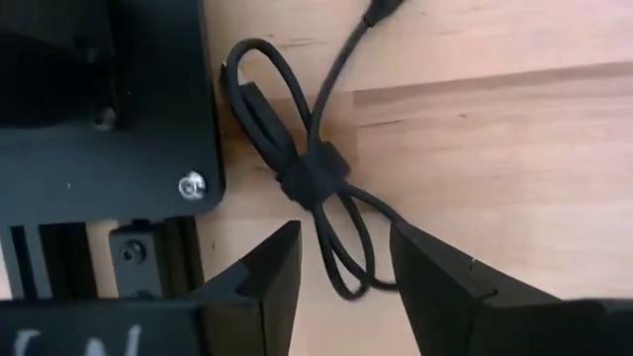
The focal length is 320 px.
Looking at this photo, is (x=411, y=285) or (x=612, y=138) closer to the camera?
(x=411, y=285)

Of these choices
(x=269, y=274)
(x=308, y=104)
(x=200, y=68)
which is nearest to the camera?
(x=269, y=274)

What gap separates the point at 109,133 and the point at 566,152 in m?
0.167

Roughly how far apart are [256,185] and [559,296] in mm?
132

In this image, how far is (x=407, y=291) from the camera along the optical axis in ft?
0.295

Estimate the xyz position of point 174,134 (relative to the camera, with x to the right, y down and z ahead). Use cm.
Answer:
(-5.0, -1.6, 11.1)

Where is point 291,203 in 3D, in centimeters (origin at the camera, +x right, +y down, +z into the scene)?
(-1.2, 0.9, 13.7)

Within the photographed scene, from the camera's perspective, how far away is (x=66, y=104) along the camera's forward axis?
0.328ft

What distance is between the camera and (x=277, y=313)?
0.070m

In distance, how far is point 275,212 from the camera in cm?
14.0

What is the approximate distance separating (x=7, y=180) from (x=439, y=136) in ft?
0.547

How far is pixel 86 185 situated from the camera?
11.8 cm

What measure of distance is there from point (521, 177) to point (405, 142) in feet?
0.152

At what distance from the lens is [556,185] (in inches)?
4.76

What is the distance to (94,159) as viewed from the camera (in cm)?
11.5

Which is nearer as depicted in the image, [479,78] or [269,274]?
[269,274]

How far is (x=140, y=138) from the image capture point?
4.40 inches
